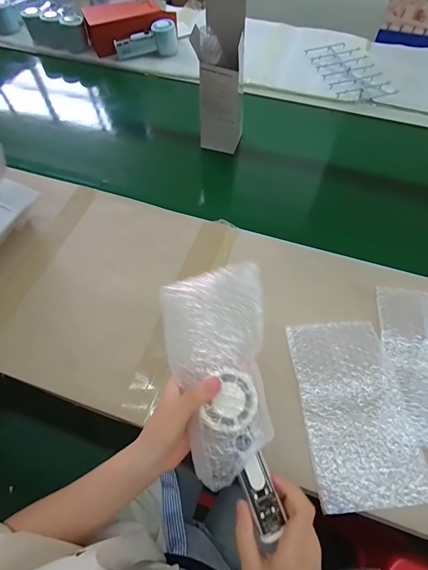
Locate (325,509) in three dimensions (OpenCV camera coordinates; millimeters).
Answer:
(119, 239, 339)

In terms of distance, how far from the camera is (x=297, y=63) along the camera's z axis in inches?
32.01

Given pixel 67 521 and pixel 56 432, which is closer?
pixel 67 521

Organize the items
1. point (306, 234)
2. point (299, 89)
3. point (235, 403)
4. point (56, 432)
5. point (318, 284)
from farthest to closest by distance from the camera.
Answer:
point (56, 432) > point (306, 234) > point (299, 89) > point (318, 284) > point (235, 403)

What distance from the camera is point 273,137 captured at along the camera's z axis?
0.765 metres

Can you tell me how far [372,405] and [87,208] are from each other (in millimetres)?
546

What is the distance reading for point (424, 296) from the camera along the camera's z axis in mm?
465

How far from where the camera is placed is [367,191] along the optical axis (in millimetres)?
848

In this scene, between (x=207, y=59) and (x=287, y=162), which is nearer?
(x=207, y=59)

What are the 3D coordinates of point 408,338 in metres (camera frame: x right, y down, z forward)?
(0.258, 0.071, 0.423)

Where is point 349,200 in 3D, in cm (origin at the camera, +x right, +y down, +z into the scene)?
(36.6, -22.9, 85.8)

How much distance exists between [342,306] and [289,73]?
0.647m

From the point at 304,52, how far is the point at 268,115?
0.874 feet

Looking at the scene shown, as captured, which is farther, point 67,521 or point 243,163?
point 243,163

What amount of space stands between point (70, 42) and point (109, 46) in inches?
5.02

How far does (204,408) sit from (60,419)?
105.6 centimetres

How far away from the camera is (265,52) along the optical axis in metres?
0.847

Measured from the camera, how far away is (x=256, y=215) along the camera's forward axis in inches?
34.01

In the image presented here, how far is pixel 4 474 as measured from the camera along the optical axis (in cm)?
105.9

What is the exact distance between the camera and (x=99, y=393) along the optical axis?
415 mm

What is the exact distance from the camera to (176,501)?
0.495 m

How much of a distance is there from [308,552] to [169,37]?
1036mm

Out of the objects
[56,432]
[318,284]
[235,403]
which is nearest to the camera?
[235,403]
